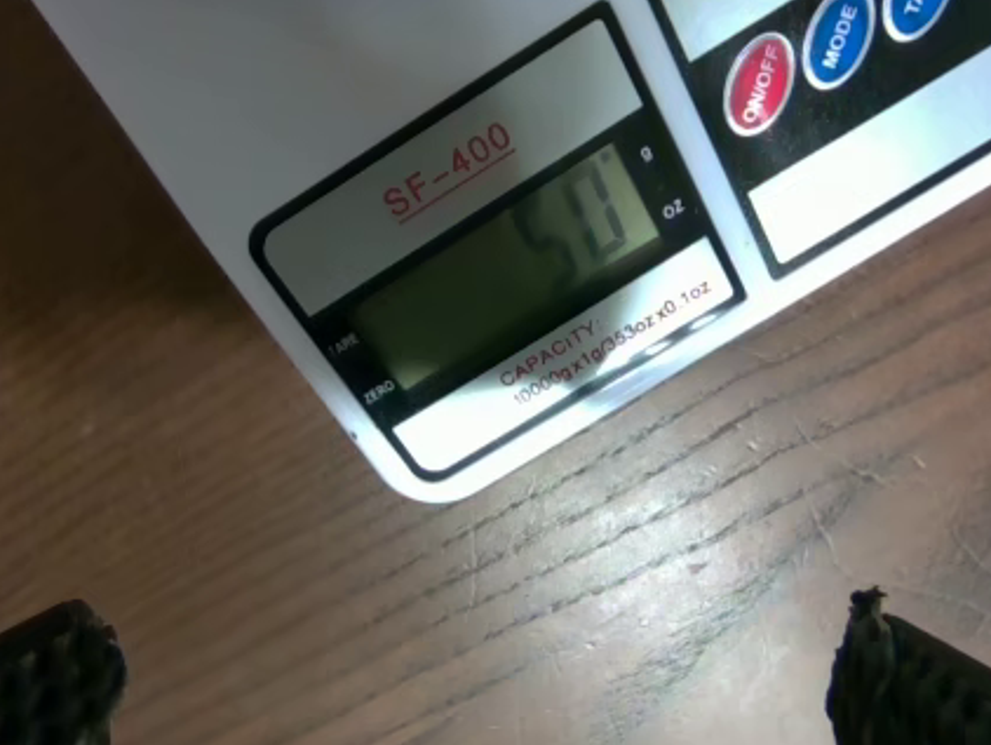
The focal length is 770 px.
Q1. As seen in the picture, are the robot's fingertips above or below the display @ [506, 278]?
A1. Below

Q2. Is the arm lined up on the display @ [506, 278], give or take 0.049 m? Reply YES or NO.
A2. YES

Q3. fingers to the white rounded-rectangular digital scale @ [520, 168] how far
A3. Around 7.6 cm

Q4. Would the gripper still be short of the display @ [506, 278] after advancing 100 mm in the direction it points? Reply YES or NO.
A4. NO

